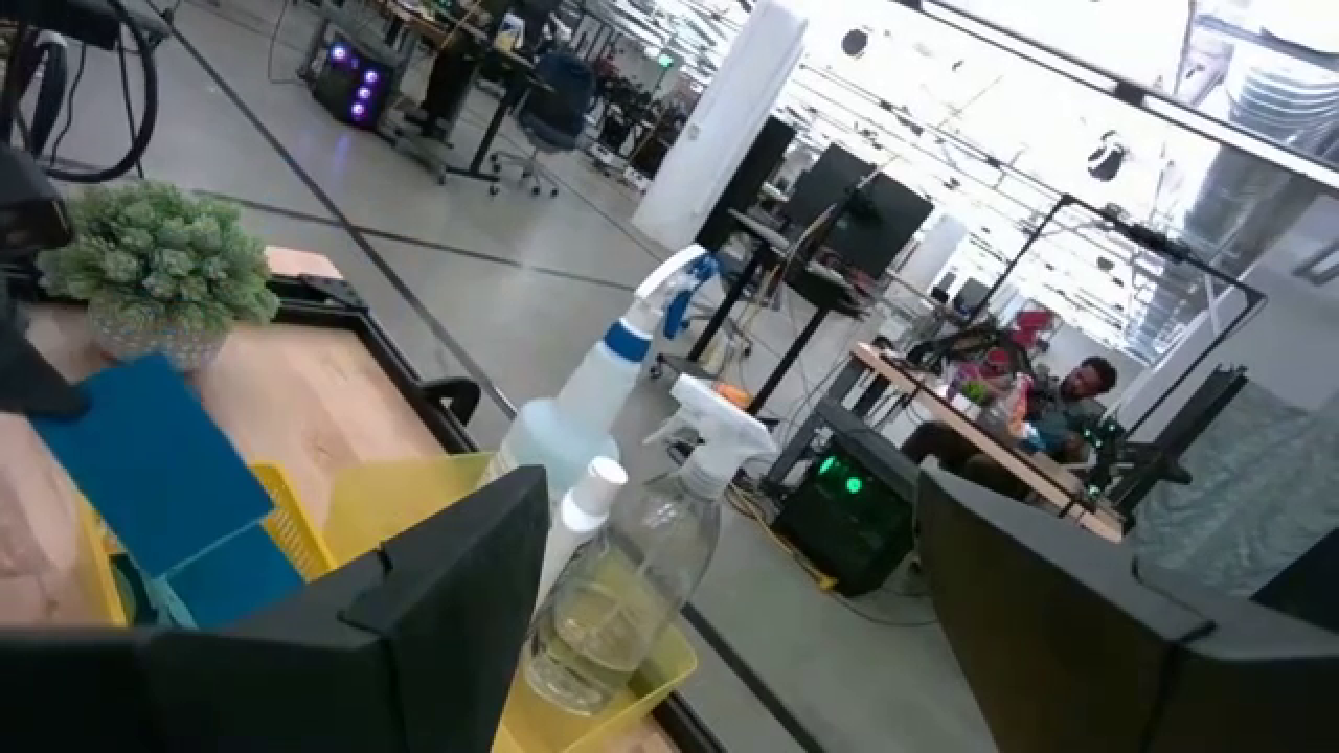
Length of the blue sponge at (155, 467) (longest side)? 103 mm
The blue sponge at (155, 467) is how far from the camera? 339 mm
